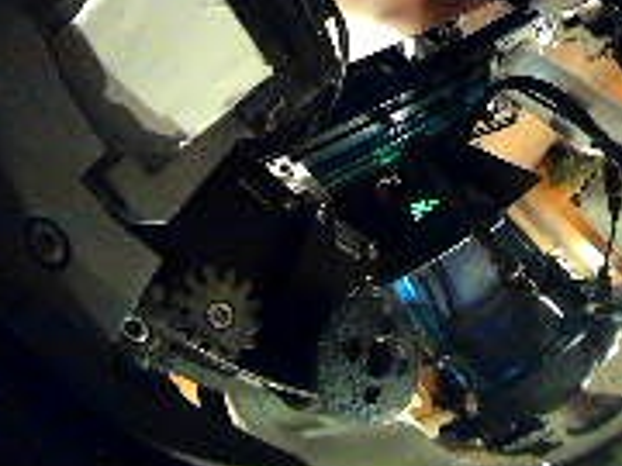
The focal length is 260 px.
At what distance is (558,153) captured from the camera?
3275 millimetres

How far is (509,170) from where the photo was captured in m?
0.40

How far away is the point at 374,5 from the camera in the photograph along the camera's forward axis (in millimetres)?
137

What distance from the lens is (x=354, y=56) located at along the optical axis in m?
0.18

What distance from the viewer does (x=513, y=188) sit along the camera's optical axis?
0.38 metres

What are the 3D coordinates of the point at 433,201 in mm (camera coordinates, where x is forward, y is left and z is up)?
(478, -215, 39)

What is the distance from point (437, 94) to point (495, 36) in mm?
134

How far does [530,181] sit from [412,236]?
0.690 ft

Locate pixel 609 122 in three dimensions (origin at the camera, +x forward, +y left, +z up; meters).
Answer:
(0.206, -0.378, 0.058)

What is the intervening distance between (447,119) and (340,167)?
0.20 metres

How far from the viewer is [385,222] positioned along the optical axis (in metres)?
0.51

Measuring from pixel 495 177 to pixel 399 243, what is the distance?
19.9 centimetres

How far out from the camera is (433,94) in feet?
1.04

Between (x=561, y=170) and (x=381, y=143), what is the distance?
15.676ft

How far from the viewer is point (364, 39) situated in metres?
0.17

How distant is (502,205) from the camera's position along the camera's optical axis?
369 millimetres

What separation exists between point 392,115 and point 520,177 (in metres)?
0.26

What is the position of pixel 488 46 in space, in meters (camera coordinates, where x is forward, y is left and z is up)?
(0.257, -0.258, 0.228)
